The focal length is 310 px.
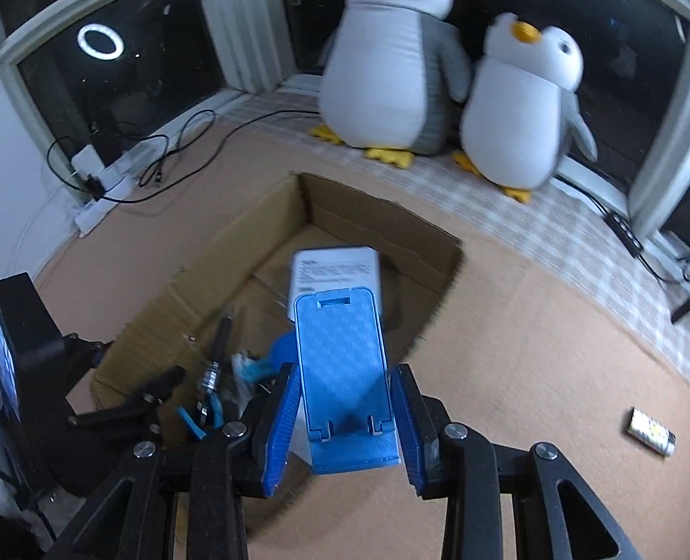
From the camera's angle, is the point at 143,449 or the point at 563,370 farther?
the point at 563,370

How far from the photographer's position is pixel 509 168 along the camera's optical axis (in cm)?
28.1

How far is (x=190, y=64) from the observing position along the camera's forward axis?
0.441 m

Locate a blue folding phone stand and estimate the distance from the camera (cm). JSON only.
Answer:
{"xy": [343, 365], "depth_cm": 11.9}

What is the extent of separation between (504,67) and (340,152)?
0.231m

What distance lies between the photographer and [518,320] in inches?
9.00

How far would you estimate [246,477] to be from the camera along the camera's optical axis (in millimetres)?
61

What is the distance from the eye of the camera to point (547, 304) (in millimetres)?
233

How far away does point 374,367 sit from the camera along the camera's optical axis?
0.119 meters

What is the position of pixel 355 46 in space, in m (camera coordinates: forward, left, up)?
(0.278, -0.012, 0.268)

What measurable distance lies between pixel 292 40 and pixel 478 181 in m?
0.468

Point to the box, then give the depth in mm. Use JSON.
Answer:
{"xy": [448, 266], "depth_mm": 218}

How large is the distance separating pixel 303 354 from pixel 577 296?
10.42 inches

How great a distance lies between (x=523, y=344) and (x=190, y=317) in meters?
0.279

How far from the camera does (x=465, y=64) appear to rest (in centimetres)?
25.6

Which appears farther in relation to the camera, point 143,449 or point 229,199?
point 229,199

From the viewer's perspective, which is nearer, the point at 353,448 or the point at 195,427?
the point at 353,448

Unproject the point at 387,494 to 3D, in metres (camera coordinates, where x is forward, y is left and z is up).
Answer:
(0.170, -0.029, -0.144)

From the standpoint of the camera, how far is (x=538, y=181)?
27.9cm
